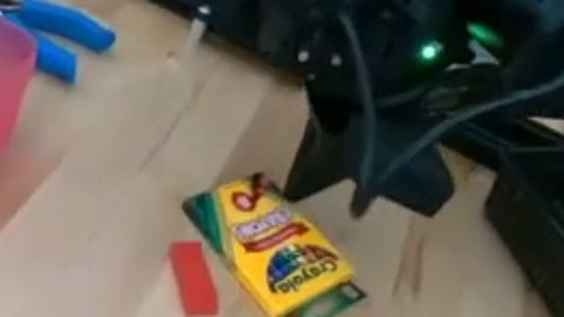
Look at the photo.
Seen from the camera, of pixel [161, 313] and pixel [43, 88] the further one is pixel [43, 88].
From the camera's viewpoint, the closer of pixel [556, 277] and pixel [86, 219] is pixel [86, 219].
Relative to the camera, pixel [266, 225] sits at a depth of 45.5 centimetres.
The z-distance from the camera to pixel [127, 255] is 40.9 centimetres.
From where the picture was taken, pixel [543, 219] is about 51.1 centimetres away.
